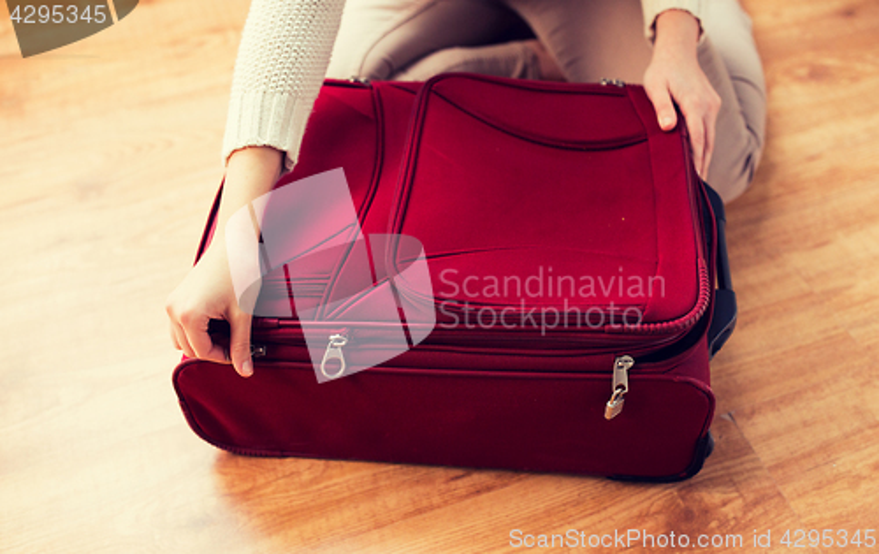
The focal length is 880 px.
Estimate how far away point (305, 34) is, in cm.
88.1
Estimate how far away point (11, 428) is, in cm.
99.2
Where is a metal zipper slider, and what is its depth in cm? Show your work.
Location: (619, 386)
Edge pixels: (609, 419), (626, 356)
Apparent size = √((626 - 609)² + (419 - 356)²) = 65 px
True size ≈ 5.9 cm
Depth = focal length × true size / apparent size = 880 × 5.9 / 65 = 79.9 cm
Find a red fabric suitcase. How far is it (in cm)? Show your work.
Location: (475, 301)
Edge pixels: (180, 364), (723, 248)
Apparent size = √((723 - 180)² + (364 - 248)²) = 555 px
True size ≈ 52.5 cm
Depth = focal length × true size / apparent size = 880 × 52.5 / 555 = 83.2 cm
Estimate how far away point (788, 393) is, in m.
0.997
